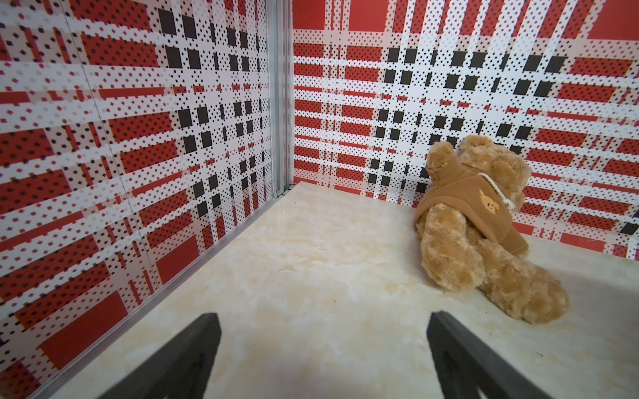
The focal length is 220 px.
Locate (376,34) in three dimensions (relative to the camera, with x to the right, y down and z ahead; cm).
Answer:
(10.8, -28.4, 41.7)

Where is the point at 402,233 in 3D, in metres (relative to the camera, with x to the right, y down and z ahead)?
(0.152, 0.062, 0.405)

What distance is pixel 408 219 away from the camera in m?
0.455

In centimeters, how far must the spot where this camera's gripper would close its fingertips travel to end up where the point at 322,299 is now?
18.8

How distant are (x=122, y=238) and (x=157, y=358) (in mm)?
277

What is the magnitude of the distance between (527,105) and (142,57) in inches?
22.78

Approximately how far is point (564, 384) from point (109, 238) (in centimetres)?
48.5

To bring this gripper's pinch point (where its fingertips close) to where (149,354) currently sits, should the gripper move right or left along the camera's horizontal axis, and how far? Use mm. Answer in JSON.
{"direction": "left", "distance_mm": 162}

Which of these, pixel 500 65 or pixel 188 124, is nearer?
pixel 188 124

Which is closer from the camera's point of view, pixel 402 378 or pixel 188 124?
pixel 402 378

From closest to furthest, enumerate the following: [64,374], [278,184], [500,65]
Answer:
[64,374] < [500,65] < [278,184]

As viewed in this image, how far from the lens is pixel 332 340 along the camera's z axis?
229mm

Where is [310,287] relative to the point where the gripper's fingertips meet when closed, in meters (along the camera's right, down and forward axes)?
(-0.011, 0.058, 0.190)

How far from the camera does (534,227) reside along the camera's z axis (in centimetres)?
45.9

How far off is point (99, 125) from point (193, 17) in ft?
0.580

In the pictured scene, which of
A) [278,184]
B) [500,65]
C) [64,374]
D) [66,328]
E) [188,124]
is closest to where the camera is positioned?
[64,374]

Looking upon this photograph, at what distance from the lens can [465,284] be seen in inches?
9.66

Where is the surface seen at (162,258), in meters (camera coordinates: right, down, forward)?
(-0.227, 0.084, 0.323)

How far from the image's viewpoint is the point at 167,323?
239 mm

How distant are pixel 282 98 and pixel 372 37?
21.6 centimetres

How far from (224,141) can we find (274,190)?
0.206m

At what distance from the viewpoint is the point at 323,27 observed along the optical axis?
0.442 m

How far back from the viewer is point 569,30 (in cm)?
33.8

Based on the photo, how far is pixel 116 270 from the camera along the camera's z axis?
270 mm

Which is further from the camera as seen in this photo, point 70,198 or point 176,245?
point 176,245

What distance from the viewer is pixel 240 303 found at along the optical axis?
261 millimetres

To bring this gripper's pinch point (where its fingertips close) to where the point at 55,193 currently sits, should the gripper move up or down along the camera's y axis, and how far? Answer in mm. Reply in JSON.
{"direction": "up", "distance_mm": 53}
